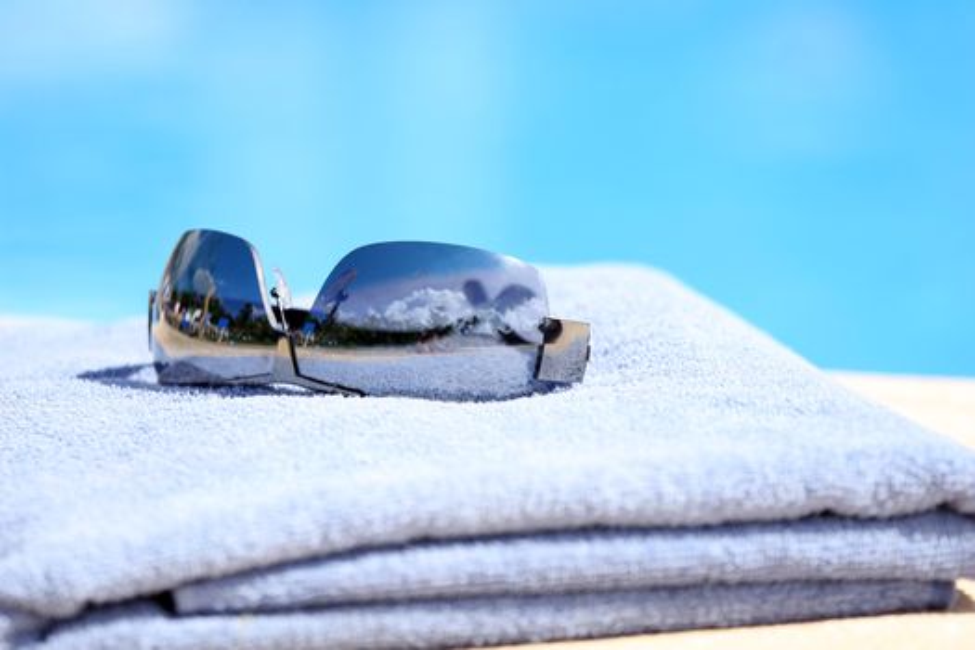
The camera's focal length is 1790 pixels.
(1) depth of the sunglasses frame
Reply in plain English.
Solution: The camera is 50.2 cm from the sunglasses frame.
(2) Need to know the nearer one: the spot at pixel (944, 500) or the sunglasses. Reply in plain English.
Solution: It's the spot at pixel (944, 500).
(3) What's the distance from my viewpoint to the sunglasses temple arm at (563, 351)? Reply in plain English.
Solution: Looks like 49.7 cm.
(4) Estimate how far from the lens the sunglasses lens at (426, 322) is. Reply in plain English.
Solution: Depth: 49.0 cm.
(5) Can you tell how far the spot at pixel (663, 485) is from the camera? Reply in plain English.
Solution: Around 38.1 cm.
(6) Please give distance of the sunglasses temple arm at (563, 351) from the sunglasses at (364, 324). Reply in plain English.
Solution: Around 5.6 cm, point to point.
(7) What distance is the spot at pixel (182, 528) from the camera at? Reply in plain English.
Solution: The camera is 36.7 cm from the spot at pixel (182, 528).
